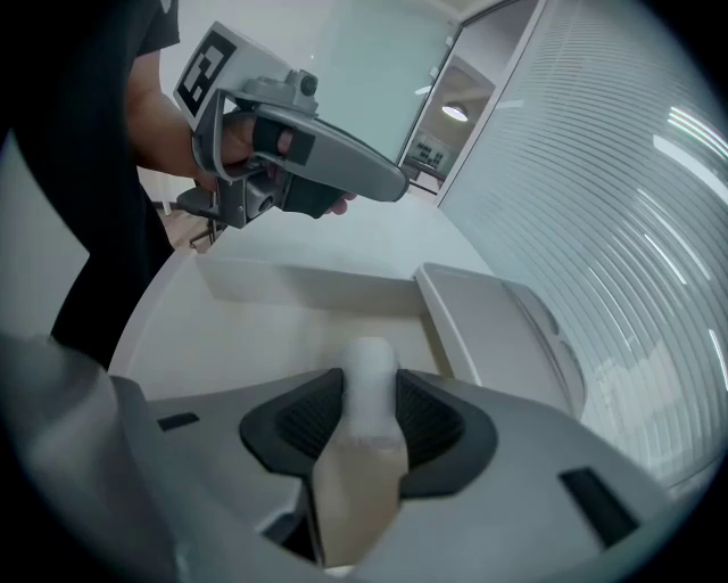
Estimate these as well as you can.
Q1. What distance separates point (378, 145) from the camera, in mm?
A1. 1154 millimeters

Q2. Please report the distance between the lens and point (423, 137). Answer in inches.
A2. 80.7 inches

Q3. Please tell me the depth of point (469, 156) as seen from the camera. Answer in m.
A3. 0.506 meters

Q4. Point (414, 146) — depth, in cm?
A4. 217.7 centimeters

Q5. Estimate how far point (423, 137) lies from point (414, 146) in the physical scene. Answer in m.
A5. 0.202 meters

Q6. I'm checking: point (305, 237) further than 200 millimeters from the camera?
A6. yes

